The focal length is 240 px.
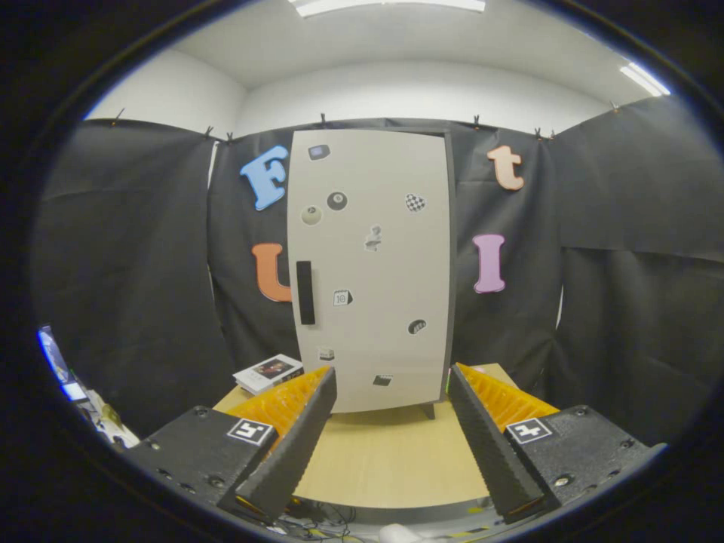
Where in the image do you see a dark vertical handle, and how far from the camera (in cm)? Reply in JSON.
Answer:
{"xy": [305, 293], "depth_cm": 52.2}

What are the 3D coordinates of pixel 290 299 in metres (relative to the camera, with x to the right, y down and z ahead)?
(-0.327, 0.146, 1.071)

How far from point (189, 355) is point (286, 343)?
1.737ft

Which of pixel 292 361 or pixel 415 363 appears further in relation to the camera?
pixel 292 361

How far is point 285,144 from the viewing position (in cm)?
105.1

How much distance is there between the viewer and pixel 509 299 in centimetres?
100.5

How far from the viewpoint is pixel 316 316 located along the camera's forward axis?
1.752 feet

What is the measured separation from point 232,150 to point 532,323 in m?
1.967

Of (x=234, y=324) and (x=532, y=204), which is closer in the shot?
(x=532, y=204)

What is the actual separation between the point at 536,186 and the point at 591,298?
68.4 centimetres

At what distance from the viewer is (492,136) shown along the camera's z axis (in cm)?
92.1

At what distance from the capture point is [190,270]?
95.5 cm

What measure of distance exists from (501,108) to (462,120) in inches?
15.51

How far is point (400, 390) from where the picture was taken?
565mm

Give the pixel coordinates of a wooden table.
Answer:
[387, 460]

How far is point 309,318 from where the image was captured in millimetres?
529

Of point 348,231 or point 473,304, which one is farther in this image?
point 473,304

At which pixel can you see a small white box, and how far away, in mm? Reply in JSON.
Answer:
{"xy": [268, 372], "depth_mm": 777}

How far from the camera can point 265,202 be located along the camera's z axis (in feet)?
3.572

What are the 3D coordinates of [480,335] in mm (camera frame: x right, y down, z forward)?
(573, 359, 1045)

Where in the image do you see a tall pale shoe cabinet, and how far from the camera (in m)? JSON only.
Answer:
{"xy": [372, 271], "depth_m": 0.530}
